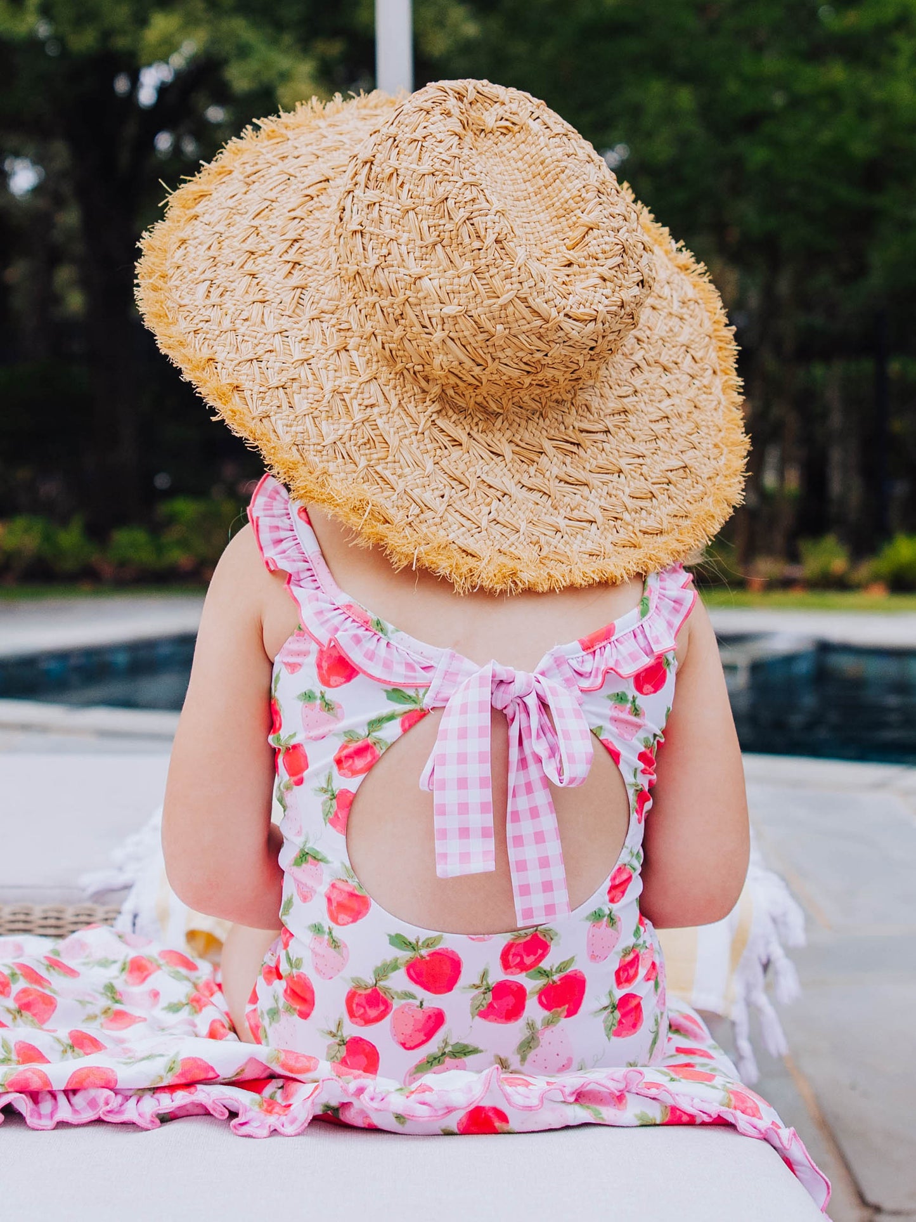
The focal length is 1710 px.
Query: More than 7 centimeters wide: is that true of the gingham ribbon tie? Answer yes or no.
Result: yes
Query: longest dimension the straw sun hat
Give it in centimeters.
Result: 34.8 centimeters
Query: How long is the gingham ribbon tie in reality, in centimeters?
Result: 13.4 centimeters
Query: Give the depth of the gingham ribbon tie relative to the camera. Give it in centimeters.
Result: 91.1 centimeters
